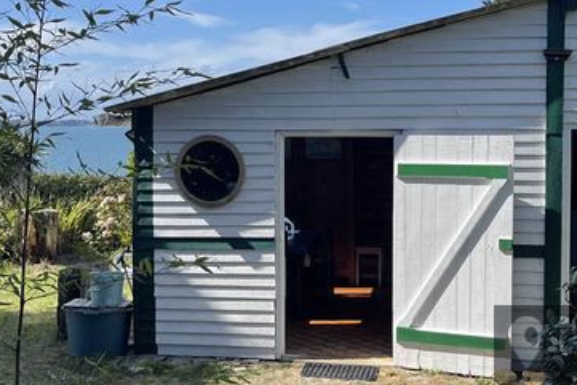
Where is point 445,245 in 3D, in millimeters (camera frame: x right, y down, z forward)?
(1337, 447, 6625)

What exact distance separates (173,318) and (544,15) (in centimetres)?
423

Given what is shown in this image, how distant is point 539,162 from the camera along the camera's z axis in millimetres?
6515

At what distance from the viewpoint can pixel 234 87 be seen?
6904mm

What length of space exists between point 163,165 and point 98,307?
4.79 meters

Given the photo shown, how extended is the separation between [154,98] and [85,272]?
2.01 m

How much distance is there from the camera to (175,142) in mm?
7016

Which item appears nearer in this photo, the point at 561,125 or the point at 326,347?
the point at 561,125

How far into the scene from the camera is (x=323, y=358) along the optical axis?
720 cm

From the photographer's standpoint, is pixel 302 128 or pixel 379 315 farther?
pixel 379 315

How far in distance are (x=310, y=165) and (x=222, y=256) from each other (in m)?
4.09

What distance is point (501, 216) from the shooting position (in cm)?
640

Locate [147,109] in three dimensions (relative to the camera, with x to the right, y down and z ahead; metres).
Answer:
(-1.29, -0.76, 7.01)

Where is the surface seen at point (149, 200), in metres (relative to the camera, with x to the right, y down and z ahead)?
(-1.28, 0.07, 7.10)

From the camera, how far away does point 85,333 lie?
7.09m

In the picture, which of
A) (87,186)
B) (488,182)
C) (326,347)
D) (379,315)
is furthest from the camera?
(87,186)

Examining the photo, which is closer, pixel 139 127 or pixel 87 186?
pixel 139 127

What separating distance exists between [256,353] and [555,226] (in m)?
2.87

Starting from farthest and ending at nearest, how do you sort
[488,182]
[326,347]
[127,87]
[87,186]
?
[87,186] > [326,347] > [488,182] > [127,87]

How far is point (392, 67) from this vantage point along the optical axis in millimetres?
6721

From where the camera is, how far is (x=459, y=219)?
6547mm

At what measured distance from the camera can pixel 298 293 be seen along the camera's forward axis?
360 inches

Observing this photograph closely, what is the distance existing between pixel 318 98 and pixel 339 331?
2762 millimetres
